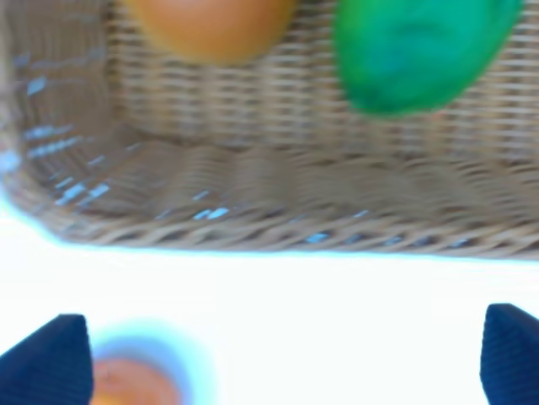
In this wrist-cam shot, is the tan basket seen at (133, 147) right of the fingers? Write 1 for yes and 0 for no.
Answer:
0
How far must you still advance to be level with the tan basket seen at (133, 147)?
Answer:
About 10.4 cm.
